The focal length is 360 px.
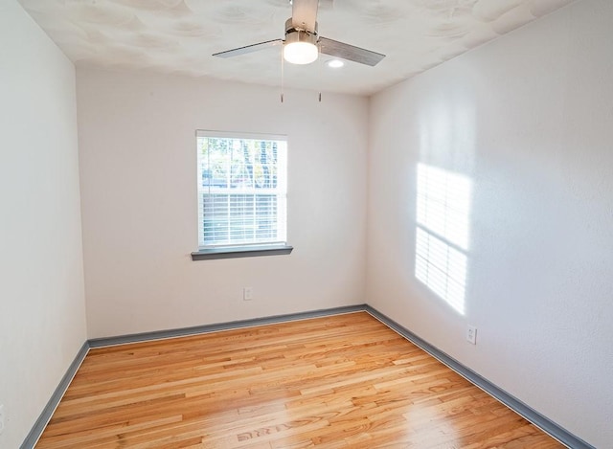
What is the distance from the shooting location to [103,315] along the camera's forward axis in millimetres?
3162

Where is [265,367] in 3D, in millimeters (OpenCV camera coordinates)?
(-322, 1129, 2830)

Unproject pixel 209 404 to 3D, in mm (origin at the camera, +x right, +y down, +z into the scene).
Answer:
(-635, 1177, 2338)

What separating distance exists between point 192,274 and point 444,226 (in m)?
2.31

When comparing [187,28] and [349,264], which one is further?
[349,264]

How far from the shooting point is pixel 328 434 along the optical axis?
2.06 metres

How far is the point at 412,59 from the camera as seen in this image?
276cm

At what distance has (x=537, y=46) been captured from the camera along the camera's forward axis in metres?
2.11

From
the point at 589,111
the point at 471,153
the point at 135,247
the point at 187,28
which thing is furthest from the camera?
the point at 135,247

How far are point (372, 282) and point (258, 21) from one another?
2.85 metres

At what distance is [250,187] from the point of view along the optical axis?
355 cm

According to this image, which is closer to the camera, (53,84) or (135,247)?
(53,84)

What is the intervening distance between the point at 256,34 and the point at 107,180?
1.80 m

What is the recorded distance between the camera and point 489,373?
2490 mm

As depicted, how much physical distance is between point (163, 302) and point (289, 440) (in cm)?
188

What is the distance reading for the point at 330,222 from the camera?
12.8 ft

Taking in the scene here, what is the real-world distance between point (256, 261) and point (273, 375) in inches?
47.8

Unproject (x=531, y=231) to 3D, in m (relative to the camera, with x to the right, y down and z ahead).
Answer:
(1.37, 0.04, 2.19)

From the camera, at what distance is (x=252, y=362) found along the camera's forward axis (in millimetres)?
2906

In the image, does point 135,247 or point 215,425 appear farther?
point 135,247

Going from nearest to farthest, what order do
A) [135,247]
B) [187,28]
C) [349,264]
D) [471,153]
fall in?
1. [187,28]
2. [471,153]
3. [135,247]
4. [349,264]

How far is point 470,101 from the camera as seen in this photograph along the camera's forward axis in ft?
8.54

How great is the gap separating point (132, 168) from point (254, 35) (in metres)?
1.63
